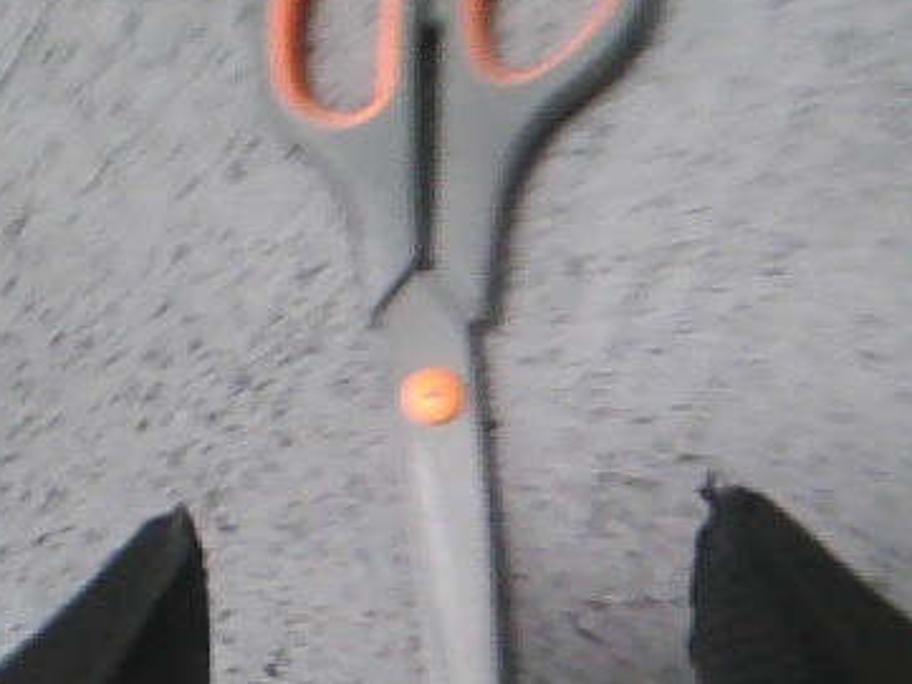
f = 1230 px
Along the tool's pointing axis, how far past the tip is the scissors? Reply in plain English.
The scissors: 13 cm.
